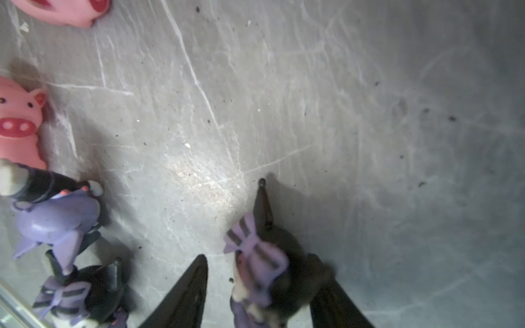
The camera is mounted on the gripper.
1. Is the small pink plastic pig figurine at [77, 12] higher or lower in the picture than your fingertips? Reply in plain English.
In the picture, the small pink plastic pig figurine at [77, 12] appears higher than the fingertips.
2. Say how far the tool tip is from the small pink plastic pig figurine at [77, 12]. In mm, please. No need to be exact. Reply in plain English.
The Euclidean distance from the gripper fingertips to the small pink plastic pig figurine at [77, 12] is 155 millimetres.
